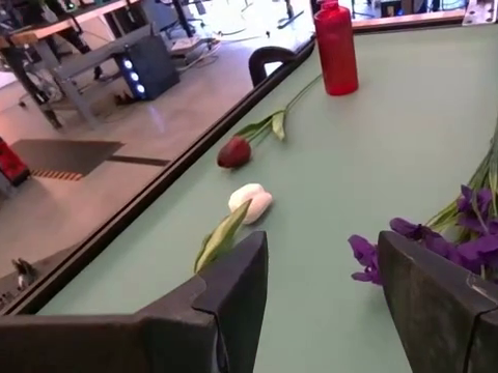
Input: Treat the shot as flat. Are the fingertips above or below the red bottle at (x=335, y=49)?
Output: Below
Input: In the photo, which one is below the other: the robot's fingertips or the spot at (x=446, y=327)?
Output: The spot at (x=446, y=327)
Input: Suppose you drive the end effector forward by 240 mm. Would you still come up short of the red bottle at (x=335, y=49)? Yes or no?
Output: Yes
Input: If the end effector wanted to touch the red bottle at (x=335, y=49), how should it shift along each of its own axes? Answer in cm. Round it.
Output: Right: 5 cm, up: 8 cm, forward: 41 cm
